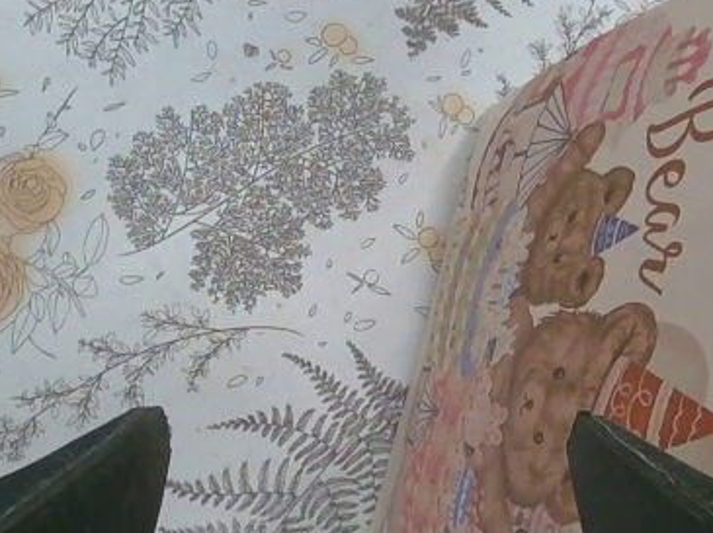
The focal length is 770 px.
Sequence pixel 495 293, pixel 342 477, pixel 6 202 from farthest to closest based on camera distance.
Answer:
pixel 342 477
pixel 6 202
pixel 495 293

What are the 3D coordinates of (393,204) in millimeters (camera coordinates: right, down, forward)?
(16, -27, 340)

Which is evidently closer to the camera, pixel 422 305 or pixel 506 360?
pixel 506 360

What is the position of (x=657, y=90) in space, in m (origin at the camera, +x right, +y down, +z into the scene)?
(0.082, -0.048, 0.212)

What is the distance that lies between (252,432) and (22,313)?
10.3 centimetres

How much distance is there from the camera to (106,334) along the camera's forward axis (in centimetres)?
30.8

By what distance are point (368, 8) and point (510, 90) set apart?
0.071 meters

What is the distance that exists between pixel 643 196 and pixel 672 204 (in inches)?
0.50

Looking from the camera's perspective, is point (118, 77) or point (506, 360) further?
point (118, 77)

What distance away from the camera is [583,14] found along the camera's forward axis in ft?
1.208

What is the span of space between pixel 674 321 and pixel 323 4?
22.2 centimetres

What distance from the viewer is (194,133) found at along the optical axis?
1.054 feet

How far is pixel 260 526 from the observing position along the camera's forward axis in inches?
12.50

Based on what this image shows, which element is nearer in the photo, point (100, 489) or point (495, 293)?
point (100, 489)

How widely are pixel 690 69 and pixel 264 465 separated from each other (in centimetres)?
22.0

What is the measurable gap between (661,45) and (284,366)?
0.189 metres

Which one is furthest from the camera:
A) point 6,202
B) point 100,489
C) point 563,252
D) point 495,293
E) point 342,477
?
point 342,477

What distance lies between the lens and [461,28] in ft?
1.158

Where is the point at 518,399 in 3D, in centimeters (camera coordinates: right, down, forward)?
(4.8, 4.0, 22.5)

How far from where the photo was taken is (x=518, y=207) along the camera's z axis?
26.6 cm

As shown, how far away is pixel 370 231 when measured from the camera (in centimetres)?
33.7

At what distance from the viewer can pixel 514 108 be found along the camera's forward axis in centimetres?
30.3

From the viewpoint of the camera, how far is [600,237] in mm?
212
